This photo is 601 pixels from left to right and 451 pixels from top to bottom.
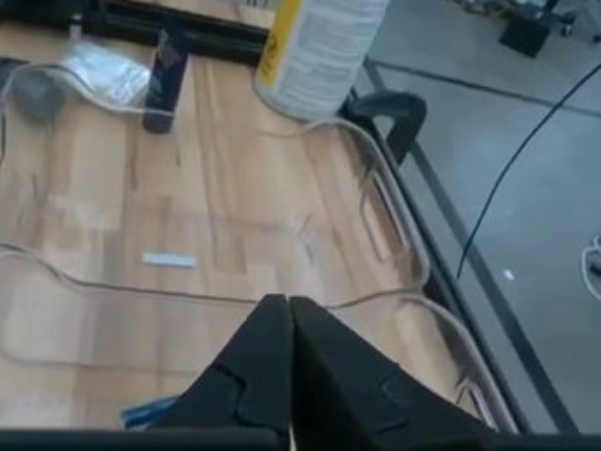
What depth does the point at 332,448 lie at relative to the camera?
0.073 meters

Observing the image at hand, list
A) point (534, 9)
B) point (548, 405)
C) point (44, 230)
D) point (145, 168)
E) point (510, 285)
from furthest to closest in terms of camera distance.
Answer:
point (534, 9) > point (510, 285) > point (548, 405) > point (145, 168) > point (44, 230)

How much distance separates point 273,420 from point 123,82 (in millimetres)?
515

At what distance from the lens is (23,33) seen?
56.4 cm

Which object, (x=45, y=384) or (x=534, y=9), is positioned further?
(x=534, y=9)

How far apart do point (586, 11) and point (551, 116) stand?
2.168 metres

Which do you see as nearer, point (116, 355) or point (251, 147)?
point (116, 355)

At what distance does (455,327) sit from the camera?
451mm

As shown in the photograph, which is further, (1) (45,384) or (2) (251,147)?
(2) (251,147)

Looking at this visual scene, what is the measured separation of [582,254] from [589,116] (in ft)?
5.189

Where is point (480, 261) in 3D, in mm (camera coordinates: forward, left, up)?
(2082, -637, -130)

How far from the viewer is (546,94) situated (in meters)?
3.622

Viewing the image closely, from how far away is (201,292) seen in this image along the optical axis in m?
0.399

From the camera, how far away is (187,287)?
15.65 inches

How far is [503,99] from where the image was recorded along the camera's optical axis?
10.991 ft

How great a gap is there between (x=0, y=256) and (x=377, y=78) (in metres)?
2.765

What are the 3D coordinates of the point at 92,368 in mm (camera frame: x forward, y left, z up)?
(328, 126, -87)

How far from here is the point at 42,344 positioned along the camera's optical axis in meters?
0.325

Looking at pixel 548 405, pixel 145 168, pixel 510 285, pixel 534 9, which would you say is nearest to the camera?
pixel 145 168

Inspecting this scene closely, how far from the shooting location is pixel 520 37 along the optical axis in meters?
4.097

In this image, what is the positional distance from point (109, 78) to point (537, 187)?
247.6 cm

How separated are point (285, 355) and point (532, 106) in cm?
364.6

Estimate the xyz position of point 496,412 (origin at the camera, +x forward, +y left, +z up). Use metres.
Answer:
(0.405, -0.135, -0.130)
